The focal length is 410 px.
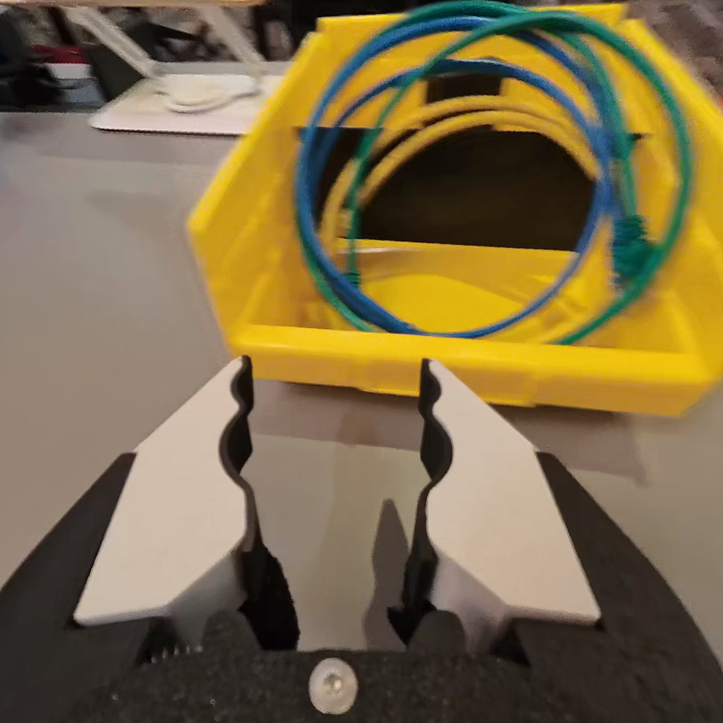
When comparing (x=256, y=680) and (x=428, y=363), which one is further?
(x=428, y=363)

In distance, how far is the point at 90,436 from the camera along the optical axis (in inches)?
8.59

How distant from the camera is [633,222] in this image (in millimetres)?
202

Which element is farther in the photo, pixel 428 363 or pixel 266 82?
pixel 266 82

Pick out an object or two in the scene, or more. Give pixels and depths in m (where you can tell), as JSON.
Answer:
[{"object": "yellow bin", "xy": [461, 372]}, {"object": "blue cord", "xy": [307, 207]}, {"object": "yellow cord", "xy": [386, 159]}, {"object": "green cord", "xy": [679, 159]}, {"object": "grey table", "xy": [35, 335], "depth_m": 0.273}]

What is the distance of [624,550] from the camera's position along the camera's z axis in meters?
0.069

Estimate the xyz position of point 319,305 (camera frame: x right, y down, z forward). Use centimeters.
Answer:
(-3.0, -3.5, 28.0)

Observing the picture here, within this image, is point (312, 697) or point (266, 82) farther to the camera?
point (266, 82)

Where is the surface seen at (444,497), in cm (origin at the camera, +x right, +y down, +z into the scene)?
(1.6, 2.7, 7.9)

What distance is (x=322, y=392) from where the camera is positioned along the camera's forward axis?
235 mm

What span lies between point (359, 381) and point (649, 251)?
143 millimetres

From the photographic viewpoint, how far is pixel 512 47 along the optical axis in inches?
12.56

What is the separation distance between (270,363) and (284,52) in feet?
9.679

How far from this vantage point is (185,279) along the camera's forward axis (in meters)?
0.308

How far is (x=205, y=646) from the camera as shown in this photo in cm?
5.7

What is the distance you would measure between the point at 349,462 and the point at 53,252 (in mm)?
313

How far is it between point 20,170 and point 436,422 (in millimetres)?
549

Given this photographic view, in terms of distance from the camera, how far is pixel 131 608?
0.057 m
